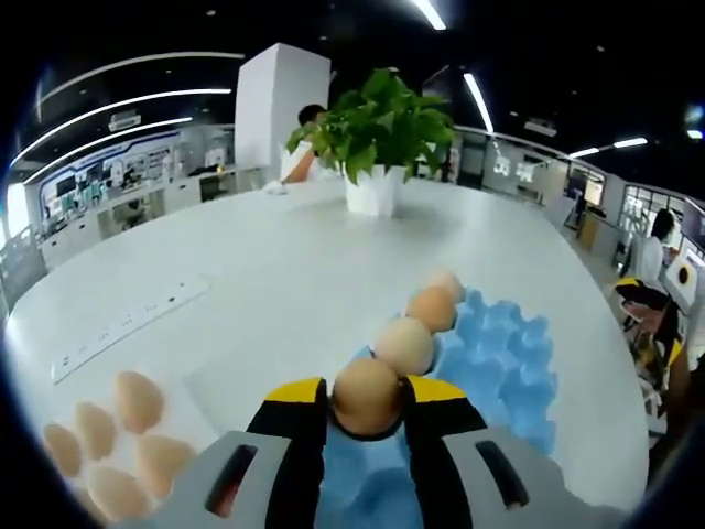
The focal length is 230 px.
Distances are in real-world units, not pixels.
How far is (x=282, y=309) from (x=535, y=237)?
0.71 metres

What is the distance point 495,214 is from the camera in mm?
762

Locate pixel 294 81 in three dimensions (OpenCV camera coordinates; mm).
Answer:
(-892, -2570, 2323)

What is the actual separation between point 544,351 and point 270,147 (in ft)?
10.47

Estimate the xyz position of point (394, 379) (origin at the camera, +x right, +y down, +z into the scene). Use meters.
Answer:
(0.017, 0.055, 0.107)

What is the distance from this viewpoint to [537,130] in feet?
12.68

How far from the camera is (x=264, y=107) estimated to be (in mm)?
2339

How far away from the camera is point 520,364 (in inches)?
5.28

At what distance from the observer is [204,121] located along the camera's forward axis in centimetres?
368.0

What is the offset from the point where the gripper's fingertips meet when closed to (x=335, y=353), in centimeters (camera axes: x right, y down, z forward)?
(-1.8, 2.1, 6.6)

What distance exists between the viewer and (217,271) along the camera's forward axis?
29.3cm

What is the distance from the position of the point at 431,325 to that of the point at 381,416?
8.6cm

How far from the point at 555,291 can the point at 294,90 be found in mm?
3484

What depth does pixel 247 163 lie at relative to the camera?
285.3 centimetres

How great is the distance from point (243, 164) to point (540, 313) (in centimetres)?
366.5

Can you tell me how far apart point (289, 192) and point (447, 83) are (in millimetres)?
1391

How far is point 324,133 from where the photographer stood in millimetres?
448

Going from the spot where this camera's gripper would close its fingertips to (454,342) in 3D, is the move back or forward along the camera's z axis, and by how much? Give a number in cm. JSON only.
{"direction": "forward", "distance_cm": 2.8}

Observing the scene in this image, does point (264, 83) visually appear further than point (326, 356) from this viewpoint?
Yes

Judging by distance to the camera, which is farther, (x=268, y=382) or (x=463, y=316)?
(x=463, y=316)

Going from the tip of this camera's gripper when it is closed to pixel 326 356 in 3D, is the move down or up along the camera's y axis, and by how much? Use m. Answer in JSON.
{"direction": "down", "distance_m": 0.023}

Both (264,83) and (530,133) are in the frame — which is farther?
(530,133)

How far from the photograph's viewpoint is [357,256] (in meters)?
0.36

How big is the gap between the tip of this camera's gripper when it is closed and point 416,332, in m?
0.04

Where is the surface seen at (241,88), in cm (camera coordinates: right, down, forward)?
(-181.3, -277.0, 242.5)

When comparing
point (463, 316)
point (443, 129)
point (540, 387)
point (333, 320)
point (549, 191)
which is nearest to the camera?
point (540, 387)

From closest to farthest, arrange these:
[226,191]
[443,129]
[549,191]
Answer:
1. [443,129]
2. [226,191]
3. [549,191]
